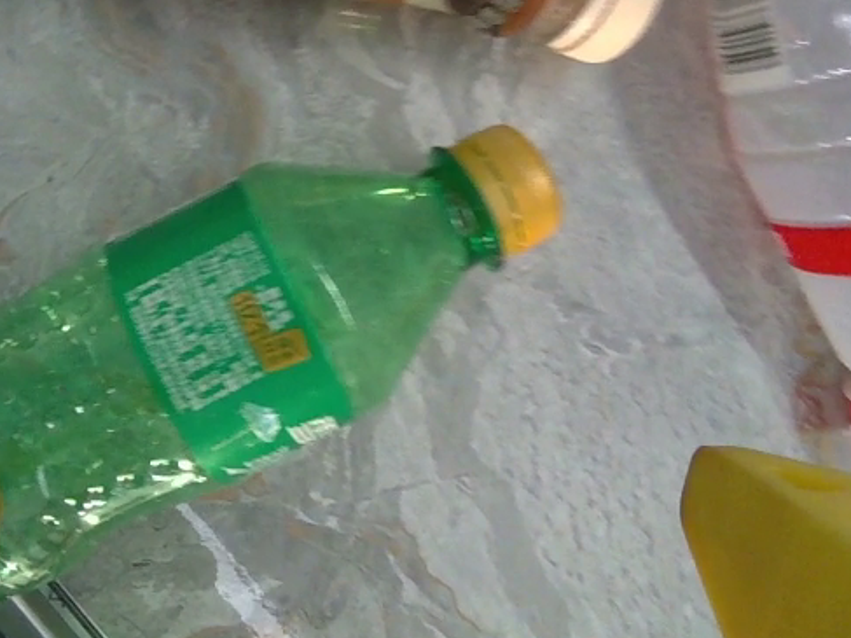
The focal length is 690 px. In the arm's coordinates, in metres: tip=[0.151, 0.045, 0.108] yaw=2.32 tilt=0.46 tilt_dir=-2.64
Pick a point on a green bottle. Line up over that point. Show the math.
Green bottle: at (196, 355)
Going straight down, the gripper lands at: (312, 415)
Offset right in the image: about -0.022 m
Offset up in the image: about 0.012 m
Image right, in the arm's axes = (cos(yaw), sin(yaw)) = (cos(2.32), sin(2.32)) = (-0.681, 0.732)
Image up, in the arm's axes = (-sin(yaw), cos(yaw)) = (-0.732, -0.681)
Move = offset right * image right + offset up * image up = -0.022 * (-0.681, 0.732) + 0.012 * (-0.732, -0.681) = (0.006, -0.024) m
New position = tip + move = (0.151, 0.045) + (0.006, -0.024) = (0.157, 0.021) m
Distance to move = sqrt(0.006^2 + (-0.024)^2) = 0.025 m
Already lined up (within 0.02 m)? 0.025 >= 0.02, so no
